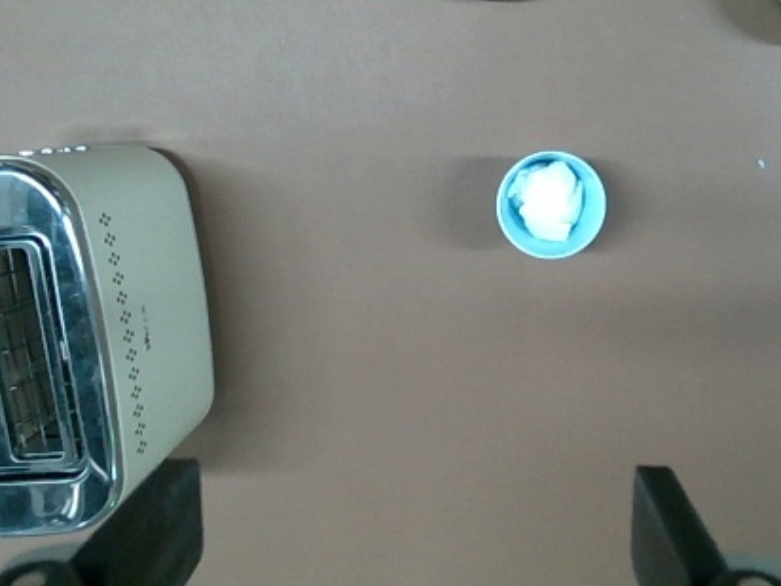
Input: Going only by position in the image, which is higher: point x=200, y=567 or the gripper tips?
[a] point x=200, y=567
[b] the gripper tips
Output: [b] the gripper tips
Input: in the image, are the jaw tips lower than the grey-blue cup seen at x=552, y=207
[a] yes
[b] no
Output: [a] yes
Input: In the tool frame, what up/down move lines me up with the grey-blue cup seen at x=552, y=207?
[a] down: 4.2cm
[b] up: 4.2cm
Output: [b] up: 4.2cm
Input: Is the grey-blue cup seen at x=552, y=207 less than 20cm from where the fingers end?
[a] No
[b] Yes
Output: [a] No
